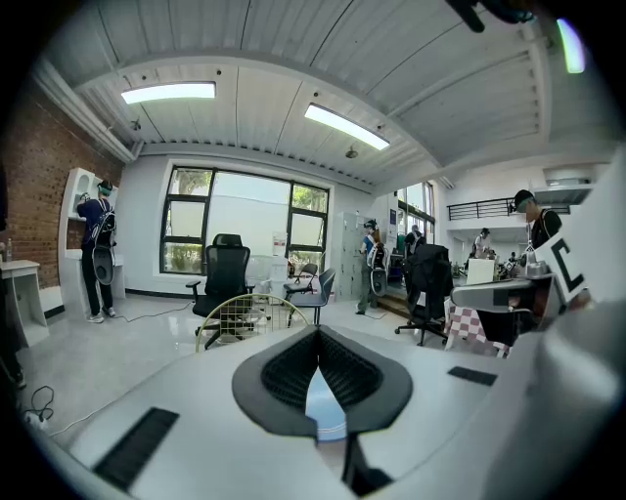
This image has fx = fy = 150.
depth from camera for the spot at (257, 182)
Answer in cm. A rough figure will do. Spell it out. Two hundred eighty-six centimetres.
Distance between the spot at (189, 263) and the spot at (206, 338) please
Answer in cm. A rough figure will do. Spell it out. One hundred eighty-six centimetres.
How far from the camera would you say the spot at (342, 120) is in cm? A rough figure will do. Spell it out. One hundred thirty-two centimetres.
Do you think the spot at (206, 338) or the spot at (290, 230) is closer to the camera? The spot at (206, 338).
